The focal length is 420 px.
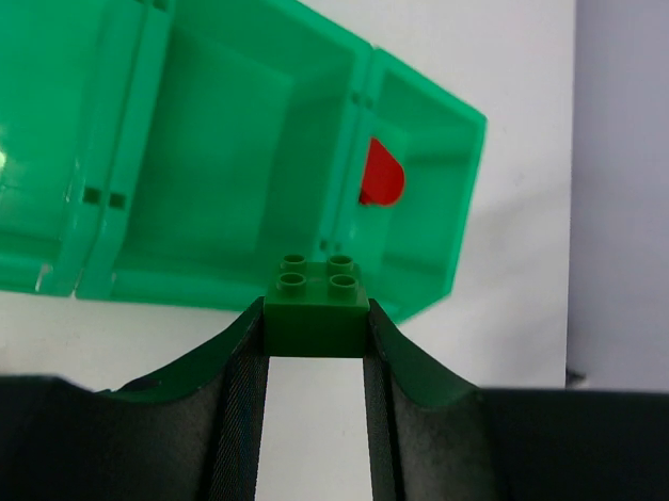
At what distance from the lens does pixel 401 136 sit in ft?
1.190

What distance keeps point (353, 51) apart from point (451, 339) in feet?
1.053

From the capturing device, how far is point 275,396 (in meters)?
0.335

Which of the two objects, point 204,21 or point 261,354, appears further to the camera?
point 204,21

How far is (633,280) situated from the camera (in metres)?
0.550

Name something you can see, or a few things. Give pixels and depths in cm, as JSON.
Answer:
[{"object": "dark green brick", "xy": [316, 303], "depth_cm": 12.4}, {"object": "green tray", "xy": [208, 284], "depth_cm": 24.7}]

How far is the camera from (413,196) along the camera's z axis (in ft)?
1.151

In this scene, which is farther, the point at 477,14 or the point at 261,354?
the point at 477,14

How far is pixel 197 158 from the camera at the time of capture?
0.271m

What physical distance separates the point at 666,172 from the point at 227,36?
0.518 m

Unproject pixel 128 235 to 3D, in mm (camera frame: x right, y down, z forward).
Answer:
(-126, -9, 253)

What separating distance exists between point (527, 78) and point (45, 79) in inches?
17.87

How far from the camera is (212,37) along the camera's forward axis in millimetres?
259

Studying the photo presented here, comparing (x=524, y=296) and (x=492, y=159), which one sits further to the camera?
(x=524, y=296)

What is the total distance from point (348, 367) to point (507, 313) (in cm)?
24.0

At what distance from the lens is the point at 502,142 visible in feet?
1.487

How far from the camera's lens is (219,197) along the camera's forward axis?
11.13 inches

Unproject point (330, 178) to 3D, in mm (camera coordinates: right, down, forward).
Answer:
(-2, -42, 243)
